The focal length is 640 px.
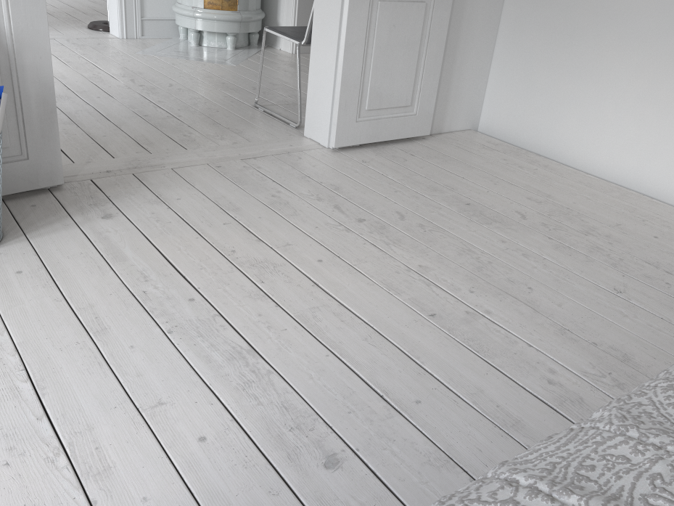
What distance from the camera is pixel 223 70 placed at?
4.66 m

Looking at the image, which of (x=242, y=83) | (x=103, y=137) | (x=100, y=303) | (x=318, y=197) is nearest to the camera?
(x=100, y=303)

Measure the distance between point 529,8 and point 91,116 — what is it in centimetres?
241

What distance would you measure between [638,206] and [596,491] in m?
2.69

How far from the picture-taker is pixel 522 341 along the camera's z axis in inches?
73.3

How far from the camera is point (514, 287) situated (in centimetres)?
215

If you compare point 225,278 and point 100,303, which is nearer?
point 100,303

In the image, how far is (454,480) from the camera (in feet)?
4.46

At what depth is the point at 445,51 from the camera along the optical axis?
3.49 metres

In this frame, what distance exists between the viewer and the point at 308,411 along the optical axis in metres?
1.50

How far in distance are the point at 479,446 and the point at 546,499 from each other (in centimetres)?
94

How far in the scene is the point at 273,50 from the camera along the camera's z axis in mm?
5568

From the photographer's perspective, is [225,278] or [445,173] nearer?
[225,278]

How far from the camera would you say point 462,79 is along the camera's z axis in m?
3.66

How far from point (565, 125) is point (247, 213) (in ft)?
6.30

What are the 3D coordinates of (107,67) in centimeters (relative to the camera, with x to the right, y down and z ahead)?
(-157, -127, 438)

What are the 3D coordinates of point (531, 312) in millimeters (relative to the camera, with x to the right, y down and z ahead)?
(603, 185, 2007)

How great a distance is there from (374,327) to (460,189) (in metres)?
1.27

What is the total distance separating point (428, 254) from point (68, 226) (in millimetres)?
1265

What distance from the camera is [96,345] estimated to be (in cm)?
165

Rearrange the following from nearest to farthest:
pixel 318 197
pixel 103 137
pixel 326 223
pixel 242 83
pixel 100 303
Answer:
pixel 100 303 → pixel 326 223 → pixel 318 197 → pixel 103 137 → pixel 242 83

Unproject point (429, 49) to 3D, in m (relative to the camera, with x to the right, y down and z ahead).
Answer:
(0.47, -1.05, 3.32)

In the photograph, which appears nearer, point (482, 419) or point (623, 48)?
point (482, 419)
